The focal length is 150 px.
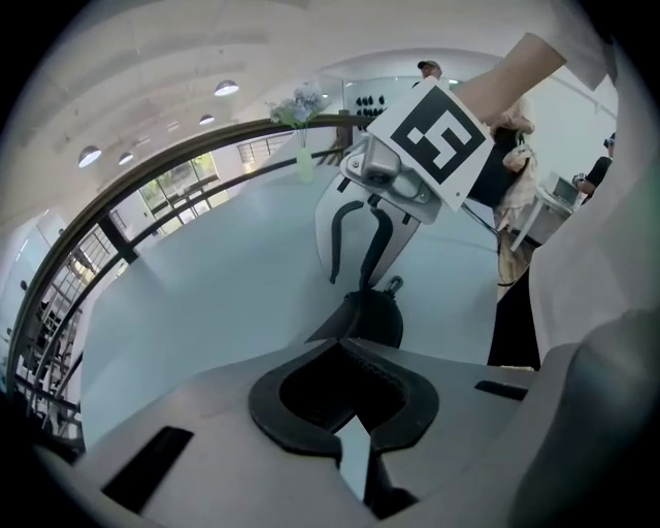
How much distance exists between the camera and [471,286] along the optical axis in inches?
7.56

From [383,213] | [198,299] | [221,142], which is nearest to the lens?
[383,213]

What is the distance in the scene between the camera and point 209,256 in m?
0.277

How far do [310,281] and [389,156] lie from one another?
0.179 meters

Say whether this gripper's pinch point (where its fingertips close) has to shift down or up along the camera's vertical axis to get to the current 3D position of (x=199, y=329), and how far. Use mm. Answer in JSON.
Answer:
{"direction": "down", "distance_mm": 42}

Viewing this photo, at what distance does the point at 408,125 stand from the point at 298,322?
22.0 centimetres

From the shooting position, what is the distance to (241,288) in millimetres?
219

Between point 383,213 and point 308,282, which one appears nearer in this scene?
point 383,213

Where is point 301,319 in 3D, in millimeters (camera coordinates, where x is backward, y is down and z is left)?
(-184, 70, 41)

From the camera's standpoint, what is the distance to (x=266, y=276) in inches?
9.14

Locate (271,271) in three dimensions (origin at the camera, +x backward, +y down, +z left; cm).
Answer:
(-23.9, 1.5, 10.2)

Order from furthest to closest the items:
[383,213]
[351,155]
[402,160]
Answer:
1. [383,213]
2. [351,155]
3. [402,160]

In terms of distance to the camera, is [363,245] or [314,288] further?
[363,245]

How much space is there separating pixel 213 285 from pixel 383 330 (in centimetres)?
26.7

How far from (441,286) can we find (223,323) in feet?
1.022

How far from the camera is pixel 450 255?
23.7cm

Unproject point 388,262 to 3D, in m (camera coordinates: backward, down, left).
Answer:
(-0.160, 0.000, -0.056)

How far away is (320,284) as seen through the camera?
218 millimetres

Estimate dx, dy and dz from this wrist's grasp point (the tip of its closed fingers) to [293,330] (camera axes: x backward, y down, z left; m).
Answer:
(-0.065, 0.028, 0.058)

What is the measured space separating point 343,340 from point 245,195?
0.601 metres

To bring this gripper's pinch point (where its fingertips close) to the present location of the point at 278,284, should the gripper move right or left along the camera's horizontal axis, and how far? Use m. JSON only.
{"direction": "left", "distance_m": 0.091}

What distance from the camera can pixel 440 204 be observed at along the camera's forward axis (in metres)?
0.130

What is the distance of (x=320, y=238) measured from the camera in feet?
0.509

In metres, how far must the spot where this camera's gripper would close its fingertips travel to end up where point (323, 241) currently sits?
0.090

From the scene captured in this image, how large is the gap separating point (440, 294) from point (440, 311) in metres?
0.028

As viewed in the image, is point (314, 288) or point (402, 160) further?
point (314, 288)

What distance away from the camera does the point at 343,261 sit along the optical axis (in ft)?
0.805
